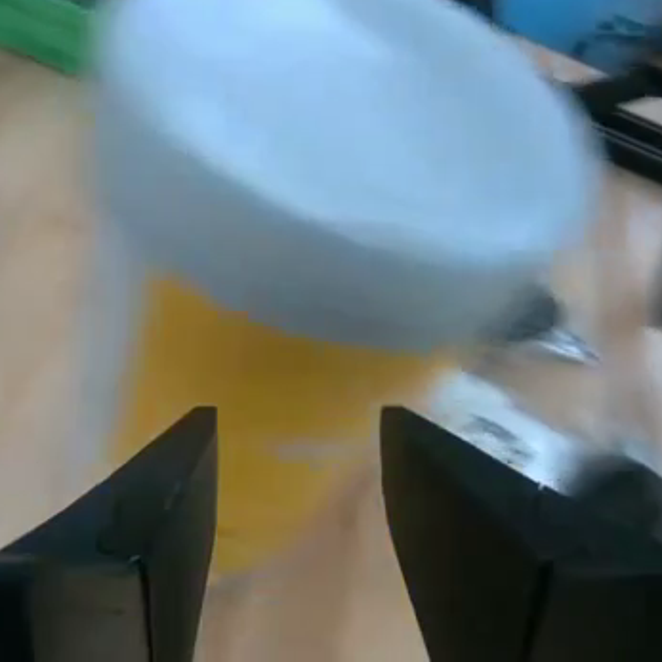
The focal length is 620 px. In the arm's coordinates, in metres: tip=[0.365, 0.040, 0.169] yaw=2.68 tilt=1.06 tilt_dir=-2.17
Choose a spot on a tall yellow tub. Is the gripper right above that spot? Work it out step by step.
Tall yellow tub: at (325, 187)
Going straight down, the gripper lands at: (172, 654)
Error right in the picture ≈ -0.008 m (measured parallel to the ground, though from here the point appears right of the landing spot)
Error up in the picture ≈ 0.021 m
Picture right, in the arm's axes = (cos(yaw), sin(yaw)) = (cos(2.68), sin(2.68)) = (-0.895, 0.445)
Picture up, in the arm's axes = (-sin(yaw), cos(yaw)) = (-0.445, -0.895)
Move = error right · picture right + error up · picture up = -0.008 · (-0.895, 0.445) + 0.021 · (-0.445, -0.895) = (-0.002, -0.022) m
Goal = tip + move = (0.365, 0.040) + (-0.002, -0.022) = (0.363, 0.018) m
Distance to move = √((-0.002)² + (-0.022)²) = 0.022 m
Lined up (within 0.02 m)? 0.022 ≥ 0.02, so no
